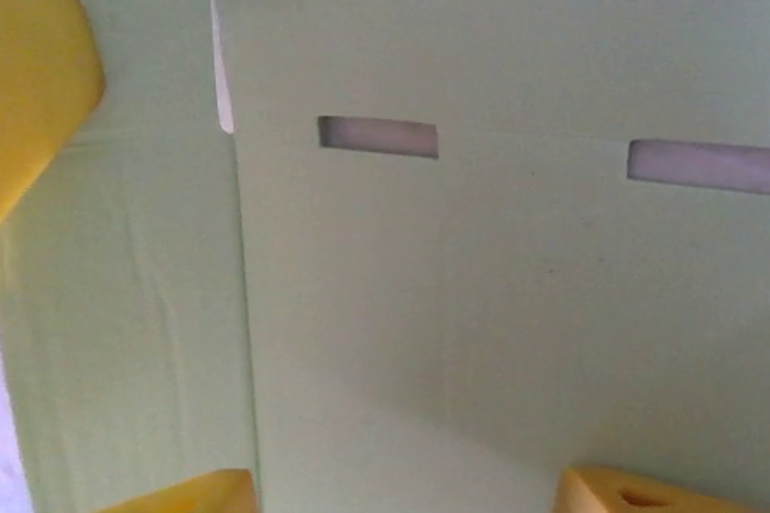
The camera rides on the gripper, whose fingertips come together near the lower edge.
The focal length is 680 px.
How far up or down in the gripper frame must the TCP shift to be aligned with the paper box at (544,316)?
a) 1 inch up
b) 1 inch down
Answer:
a)
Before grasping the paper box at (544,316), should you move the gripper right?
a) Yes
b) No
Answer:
a)
